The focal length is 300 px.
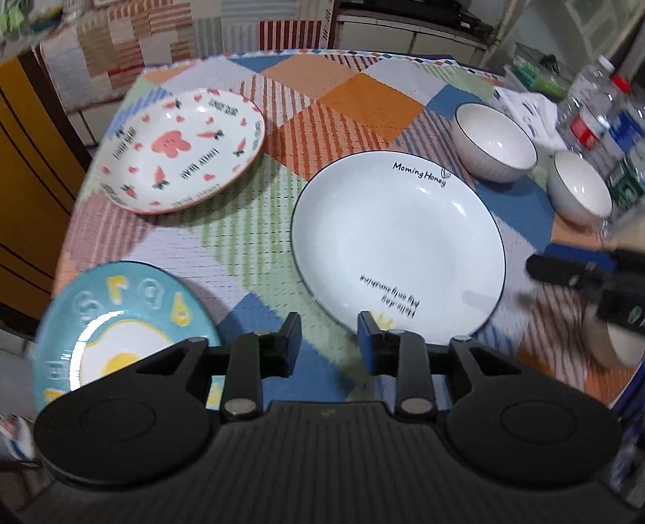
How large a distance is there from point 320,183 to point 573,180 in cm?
37.4

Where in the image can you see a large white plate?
(397, 242)

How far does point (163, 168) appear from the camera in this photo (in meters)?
0.288

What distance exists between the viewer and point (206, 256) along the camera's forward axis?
0.256 m

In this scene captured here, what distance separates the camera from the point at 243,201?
0.940 feet

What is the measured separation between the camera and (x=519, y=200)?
32.9 cm

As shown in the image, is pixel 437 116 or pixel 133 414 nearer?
pixel 133 414

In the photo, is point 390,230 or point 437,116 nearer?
point 390,230

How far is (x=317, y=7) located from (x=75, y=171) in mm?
1000

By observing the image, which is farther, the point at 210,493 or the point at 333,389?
the point at 333,389

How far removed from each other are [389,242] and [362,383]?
120 mm

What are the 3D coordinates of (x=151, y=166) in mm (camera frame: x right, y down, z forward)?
(-197, -95, 288)

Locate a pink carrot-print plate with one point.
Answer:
(181, 149)

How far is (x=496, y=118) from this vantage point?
1.071ft

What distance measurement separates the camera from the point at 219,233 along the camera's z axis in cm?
26.8

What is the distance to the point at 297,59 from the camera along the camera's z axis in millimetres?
431

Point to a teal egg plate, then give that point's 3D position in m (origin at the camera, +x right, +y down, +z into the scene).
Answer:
(117, 334), at (-0.179, 0.071, 0.204)

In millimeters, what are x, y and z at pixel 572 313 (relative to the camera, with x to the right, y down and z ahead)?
(285, 73, 257)

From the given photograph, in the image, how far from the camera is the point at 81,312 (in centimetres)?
19.7

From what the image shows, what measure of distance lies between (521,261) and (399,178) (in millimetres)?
169
